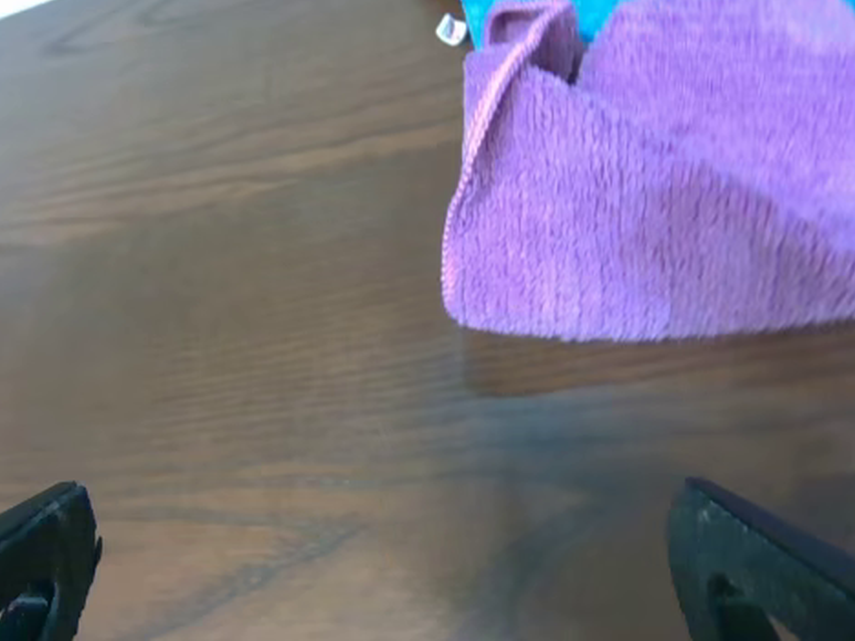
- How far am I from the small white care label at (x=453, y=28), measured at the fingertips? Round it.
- Around 13 inches
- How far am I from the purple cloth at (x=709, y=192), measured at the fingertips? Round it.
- Around 6 inches
